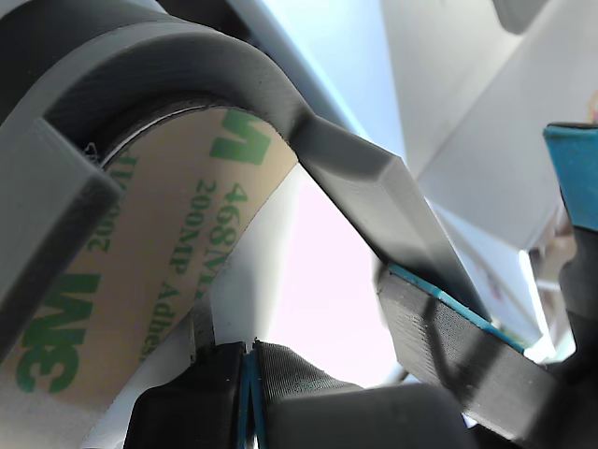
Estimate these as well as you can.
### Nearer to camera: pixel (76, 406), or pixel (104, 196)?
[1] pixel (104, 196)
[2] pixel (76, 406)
1

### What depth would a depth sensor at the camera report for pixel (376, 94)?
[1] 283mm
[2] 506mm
1

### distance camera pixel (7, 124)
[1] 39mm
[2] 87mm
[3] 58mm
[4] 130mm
2

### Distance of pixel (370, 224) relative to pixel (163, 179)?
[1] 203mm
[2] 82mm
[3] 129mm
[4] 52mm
4

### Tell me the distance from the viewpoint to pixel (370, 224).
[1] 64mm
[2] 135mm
2

